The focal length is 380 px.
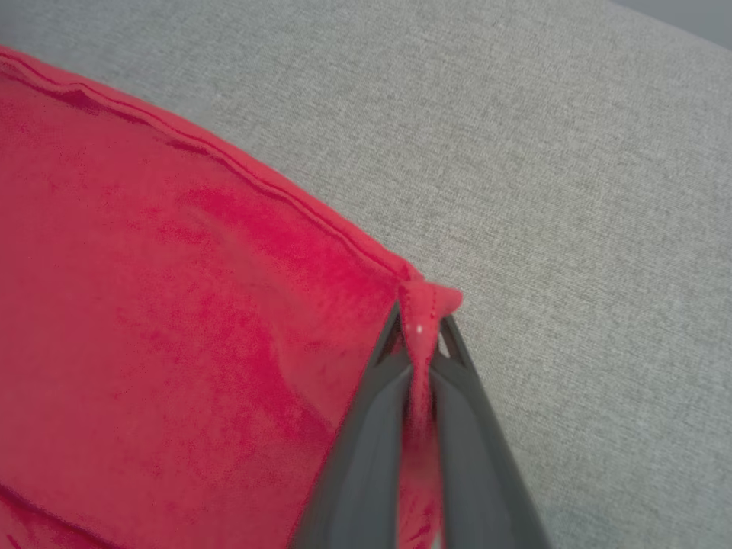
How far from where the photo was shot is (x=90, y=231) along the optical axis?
15.8 centimetres

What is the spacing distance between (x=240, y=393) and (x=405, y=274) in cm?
7.4

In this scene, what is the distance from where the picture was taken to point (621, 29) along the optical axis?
0.192 m

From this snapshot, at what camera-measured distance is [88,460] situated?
0.137 meters

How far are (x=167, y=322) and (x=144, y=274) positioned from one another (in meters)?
0.022

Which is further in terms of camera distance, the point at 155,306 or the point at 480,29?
the point at 480,29

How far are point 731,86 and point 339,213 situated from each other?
8.92 inches

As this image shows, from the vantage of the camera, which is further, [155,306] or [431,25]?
[431,25]

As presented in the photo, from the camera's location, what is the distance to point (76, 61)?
18.3cm

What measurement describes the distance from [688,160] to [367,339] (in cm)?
17.6

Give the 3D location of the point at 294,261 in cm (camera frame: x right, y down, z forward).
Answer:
(-2.8, -0.5, 15.0)

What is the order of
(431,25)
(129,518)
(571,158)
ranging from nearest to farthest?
(129,518) < (571,158) < (431,25)

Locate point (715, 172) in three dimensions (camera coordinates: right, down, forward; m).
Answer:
(0.169, -0.049, 0.161)

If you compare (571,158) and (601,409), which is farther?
(571,158)

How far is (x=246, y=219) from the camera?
0.513 ft

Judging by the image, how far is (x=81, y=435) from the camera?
139mm

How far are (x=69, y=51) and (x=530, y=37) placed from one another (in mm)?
228

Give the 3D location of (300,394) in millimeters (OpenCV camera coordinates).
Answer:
(-23, 43, 138)

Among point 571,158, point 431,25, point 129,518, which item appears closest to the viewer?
point 129,518

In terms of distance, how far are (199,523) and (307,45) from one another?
0.668 ft

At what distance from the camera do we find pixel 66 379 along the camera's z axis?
0.475 ft

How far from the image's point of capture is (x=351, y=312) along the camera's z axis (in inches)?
5.63

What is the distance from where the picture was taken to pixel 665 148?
0.165m
